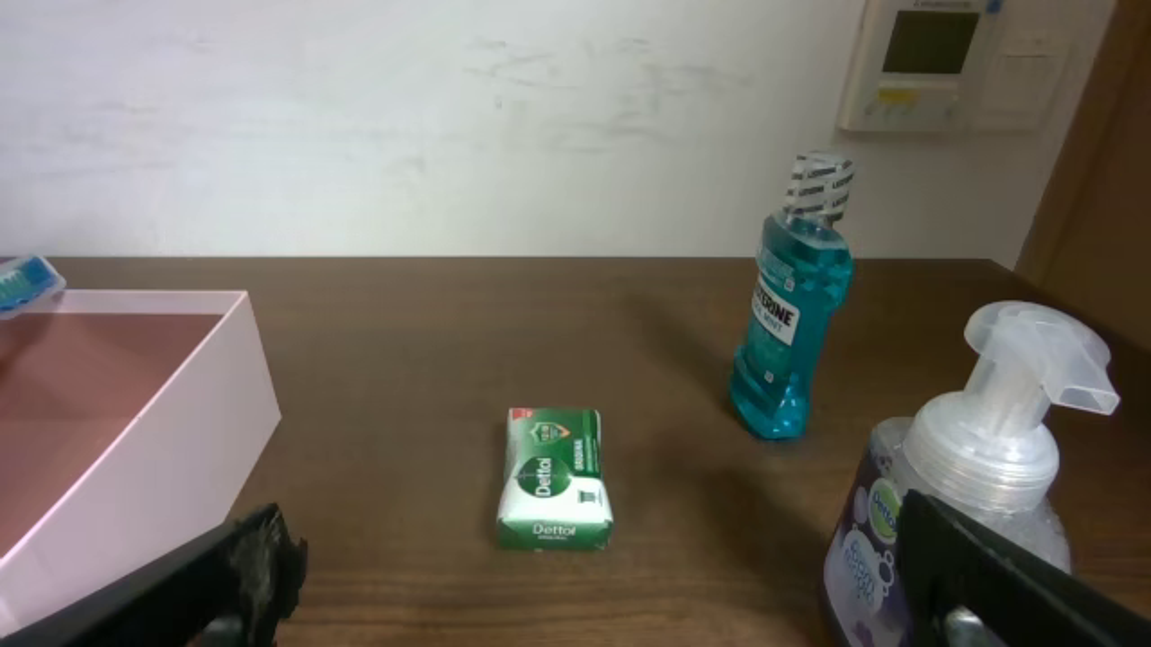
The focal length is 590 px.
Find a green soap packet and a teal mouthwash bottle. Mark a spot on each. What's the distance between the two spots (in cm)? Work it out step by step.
Green soap packet: at (553, 518), depth ≈ 28.4 cm
Teal mouthwash bottle: at (804, 257), depth ≈ 32.8 cm
Offset in the image plane ≈ 19.3 cm
Depth offset = 32.8 - 28.4 = 4.4 cm
Straight-line distance = √(offset in the image plane² + depth offset²) = √(19.3² + 4.4²) = 19.8 cm
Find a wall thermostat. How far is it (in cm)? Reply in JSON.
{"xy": [925, 36], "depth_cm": 54.6}
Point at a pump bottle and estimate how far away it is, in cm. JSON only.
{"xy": [968, 452], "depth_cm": 19.3}
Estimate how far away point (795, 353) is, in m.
0.359
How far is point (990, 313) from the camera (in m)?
0.196
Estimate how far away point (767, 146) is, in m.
0.594
